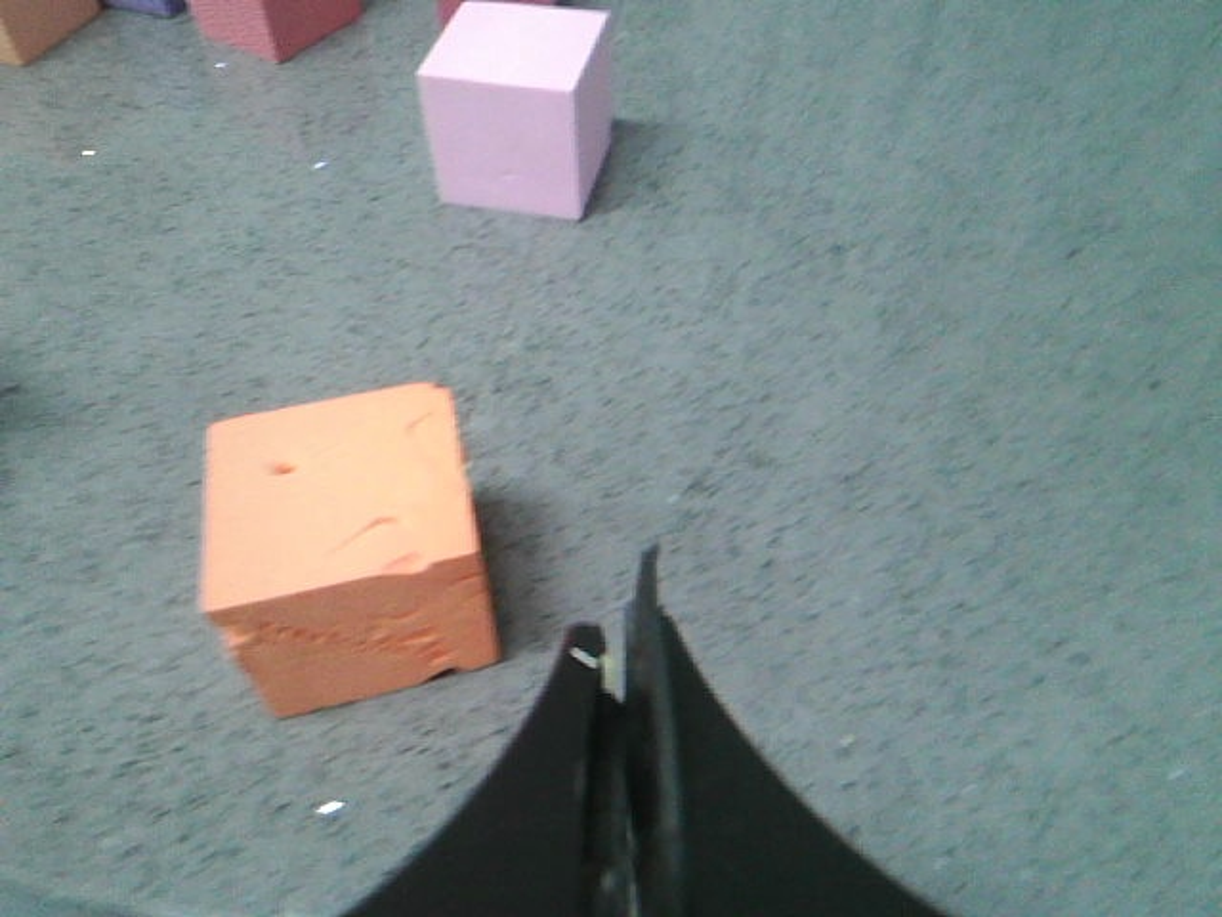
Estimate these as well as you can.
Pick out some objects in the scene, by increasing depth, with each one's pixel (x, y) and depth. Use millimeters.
orange cube: [342, 562]; 224 mm
pink cube: [518, 98]; 362 mm

